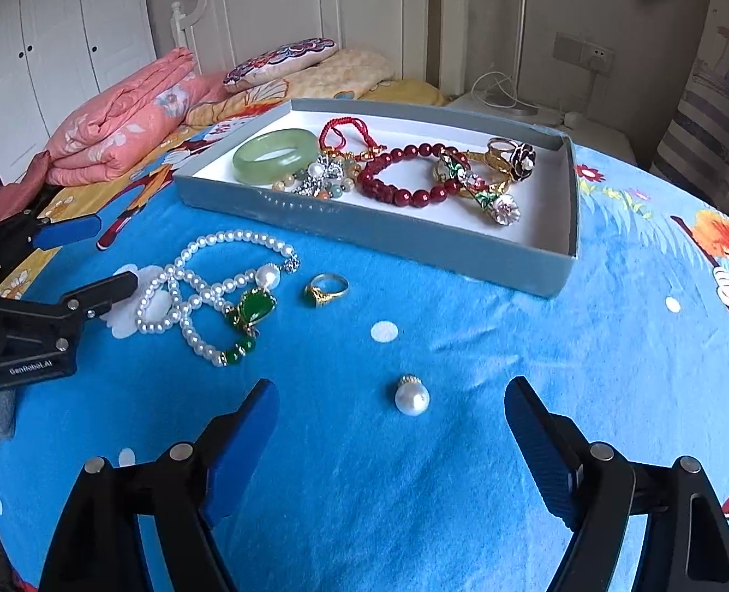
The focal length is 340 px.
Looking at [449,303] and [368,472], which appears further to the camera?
[449,303]

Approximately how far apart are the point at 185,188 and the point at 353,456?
234 mm

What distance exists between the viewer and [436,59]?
834 mm

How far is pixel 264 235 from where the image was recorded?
204mm

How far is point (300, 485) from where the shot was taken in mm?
115

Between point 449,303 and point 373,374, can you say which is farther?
point 449,303

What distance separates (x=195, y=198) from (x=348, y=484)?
0.23m

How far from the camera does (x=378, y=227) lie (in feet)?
0.58

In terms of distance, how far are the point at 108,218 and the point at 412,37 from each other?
985 mm

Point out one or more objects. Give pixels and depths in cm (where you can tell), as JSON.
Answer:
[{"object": "grey-blue jewelry box", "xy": [391, 234], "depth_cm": 17.5}, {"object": "loose pearl", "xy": [411, 398], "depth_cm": 12.5}, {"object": "white nightstand", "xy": [566, 122], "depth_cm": 65.2}, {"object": "red bead bracelet", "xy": [411, 177]}, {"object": "gold ring", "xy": [327, 288]}, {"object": "folded pink quilt", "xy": [118, 117]}]

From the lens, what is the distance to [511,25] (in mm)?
654

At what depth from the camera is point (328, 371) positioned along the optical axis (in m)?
0.15

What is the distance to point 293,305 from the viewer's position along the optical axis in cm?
17.4

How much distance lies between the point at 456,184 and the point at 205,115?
99.9cm

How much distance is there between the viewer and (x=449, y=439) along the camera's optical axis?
4.81 inches

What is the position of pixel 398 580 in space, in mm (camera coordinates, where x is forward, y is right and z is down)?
(88, 9, 101)

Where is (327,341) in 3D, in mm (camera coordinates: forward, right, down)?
(158, -18, 22)

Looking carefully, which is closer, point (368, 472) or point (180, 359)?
point (368, 472)
